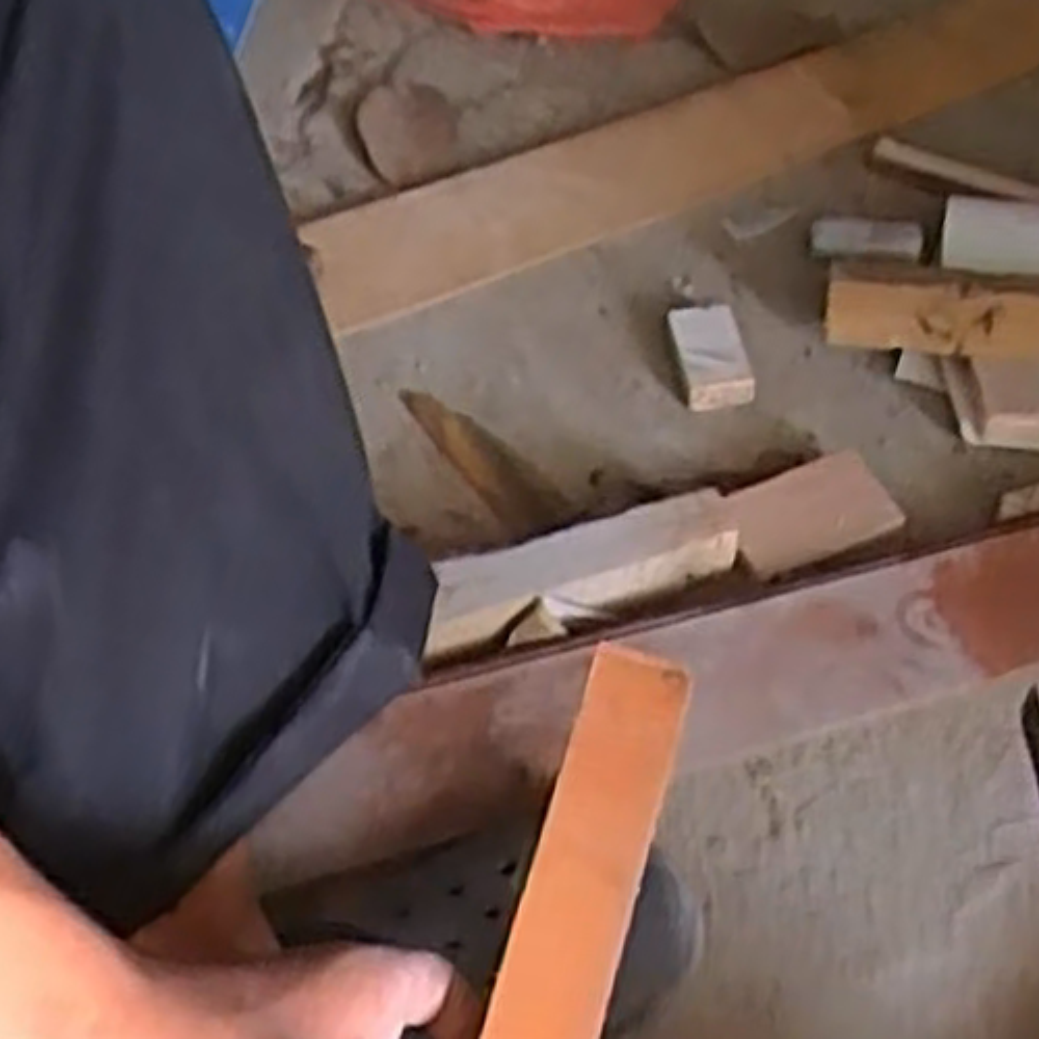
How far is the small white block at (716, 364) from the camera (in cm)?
92.4
